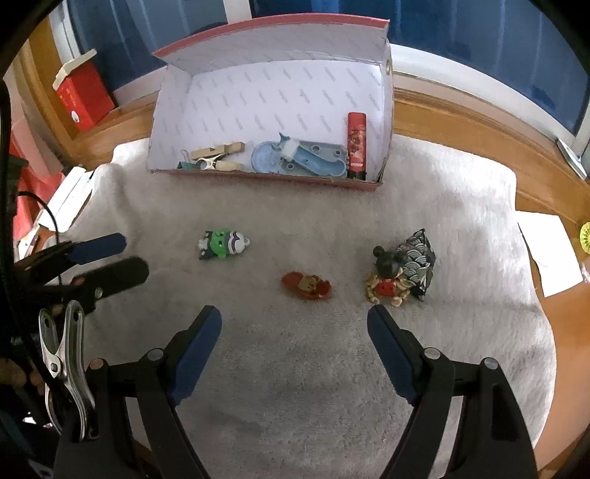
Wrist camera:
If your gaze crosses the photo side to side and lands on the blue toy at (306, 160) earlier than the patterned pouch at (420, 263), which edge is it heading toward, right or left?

Right

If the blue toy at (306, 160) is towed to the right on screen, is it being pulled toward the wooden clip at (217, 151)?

No

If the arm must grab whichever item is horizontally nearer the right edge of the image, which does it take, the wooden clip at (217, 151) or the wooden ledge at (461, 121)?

The wooden ledge

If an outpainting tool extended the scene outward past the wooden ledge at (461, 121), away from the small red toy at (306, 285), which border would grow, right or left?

Right

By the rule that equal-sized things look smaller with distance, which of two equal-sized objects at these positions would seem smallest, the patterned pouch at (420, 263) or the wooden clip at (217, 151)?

The wooden clip

